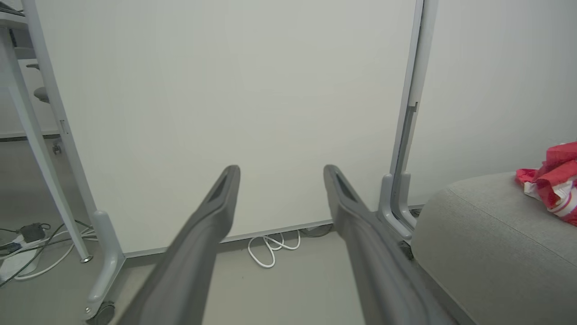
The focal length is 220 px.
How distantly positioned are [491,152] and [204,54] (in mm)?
1153

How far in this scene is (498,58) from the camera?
741mm

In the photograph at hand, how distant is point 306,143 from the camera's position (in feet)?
2.295

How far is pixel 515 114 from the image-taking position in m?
0.857

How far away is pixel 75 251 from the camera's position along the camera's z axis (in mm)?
796

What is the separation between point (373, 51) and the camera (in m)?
0.645

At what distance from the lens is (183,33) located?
522 mm

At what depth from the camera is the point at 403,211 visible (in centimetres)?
87.6

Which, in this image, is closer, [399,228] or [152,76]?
[152,76]

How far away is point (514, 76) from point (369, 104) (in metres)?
0.610

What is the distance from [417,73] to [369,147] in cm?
28.1

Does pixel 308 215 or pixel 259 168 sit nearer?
pixel 259 168

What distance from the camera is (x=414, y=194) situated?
0.894 metres

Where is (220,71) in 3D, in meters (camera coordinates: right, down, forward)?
(-0.178, -0.219, 0.570)

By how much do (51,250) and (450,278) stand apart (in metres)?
1.330

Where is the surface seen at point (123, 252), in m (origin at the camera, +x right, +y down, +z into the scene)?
(-0.530, 0.309, 0.684)

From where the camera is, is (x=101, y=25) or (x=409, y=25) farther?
(x=409, y=25)
